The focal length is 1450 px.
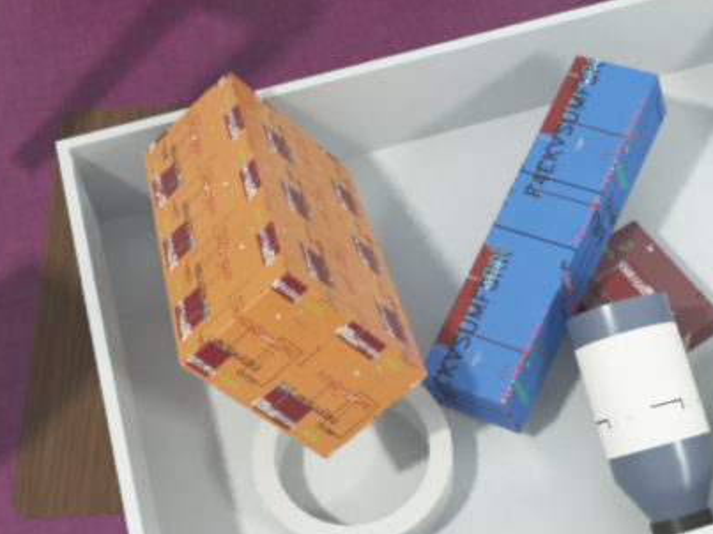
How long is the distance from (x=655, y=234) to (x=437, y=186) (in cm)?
12.3

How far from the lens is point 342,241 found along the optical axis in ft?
2.27

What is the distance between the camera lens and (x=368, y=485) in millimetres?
726

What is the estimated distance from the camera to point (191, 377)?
0.77 meters

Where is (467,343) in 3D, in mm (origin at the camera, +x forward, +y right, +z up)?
(709, 54, -37)

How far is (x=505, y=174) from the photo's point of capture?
2.685 feet

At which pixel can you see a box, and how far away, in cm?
(545, 243), 72.1 cm

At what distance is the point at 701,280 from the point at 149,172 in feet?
0.97

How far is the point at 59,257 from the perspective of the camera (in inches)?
32.05

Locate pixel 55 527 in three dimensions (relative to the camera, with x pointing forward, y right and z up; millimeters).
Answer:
(731, -149, -129)

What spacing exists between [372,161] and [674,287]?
0.621 feet

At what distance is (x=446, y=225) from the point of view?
803 mm

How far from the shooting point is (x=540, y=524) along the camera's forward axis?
0.71 meters

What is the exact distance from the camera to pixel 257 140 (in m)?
0.69
